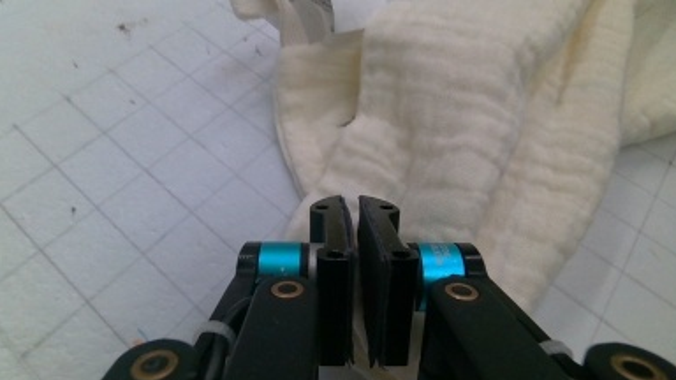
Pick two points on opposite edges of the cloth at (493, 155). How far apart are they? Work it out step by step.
Physical size ≈ 9.9 cm
Edges: (286, 155), (615, 155)
Size in pixels = 615 − 286 = 329 px
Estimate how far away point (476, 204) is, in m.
0.10
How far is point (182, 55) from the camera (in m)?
0.16
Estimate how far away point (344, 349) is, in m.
0.08
